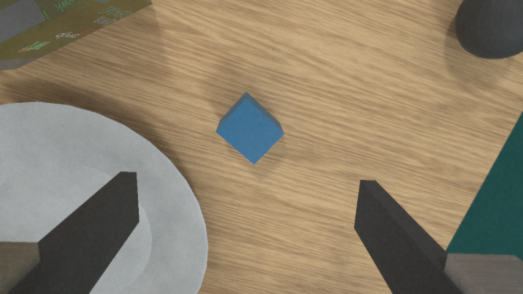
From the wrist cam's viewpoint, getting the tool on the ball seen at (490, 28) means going up.
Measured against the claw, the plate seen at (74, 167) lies left.
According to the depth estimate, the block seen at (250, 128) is 23.3 cm from the camera.
